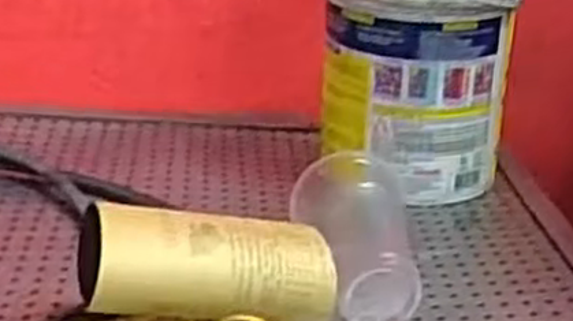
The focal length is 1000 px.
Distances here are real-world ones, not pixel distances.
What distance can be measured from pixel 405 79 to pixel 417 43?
0.034 metres

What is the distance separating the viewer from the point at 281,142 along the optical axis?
98.6 centimetres

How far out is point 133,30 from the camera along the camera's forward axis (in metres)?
1.042

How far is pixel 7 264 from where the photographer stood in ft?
2.405

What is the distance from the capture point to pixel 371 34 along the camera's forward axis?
2.694 feet

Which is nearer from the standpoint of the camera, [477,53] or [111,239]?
[111,239]

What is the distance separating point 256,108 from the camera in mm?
1041

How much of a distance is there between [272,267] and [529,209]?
34.0cm

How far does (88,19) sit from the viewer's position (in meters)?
1.040

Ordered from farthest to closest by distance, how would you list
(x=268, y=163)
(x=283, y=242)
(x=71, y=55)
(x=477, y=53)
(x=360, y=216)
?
(x=71, y=55), (x=268, y=163), (x=477, y=53), (x=360, y=216), (x=283, y=242)

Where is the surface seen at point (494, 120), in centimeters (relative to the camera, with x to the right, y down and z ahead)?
(18.3, -3.5, 87.1)

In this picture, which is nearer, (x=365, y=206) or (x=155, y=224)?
(x=155, y=224)

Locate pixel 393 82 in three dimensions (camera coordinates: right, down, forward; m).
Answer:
(0.089, -0.065, 0.830)

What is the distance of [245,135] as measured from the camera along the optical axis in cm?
99.9

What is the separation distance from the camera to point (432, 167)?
85.4cm

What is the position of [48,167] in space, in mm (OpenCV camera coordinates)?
(-208, 6, 885)

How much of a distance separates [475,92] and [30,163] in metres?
0.393

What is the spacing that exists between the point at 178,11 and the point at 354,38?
0.875 feet

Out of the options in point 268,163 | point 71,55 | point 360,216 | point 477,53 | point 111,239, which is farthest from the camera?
point 71,55

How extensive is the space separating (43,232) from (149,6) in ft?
1.109

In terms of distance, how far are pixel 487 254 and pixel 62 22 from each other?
0.514m

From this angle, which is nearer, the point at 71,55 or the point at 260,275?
the point at 260,275

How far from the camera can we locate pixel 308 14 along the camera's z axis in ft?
3.315
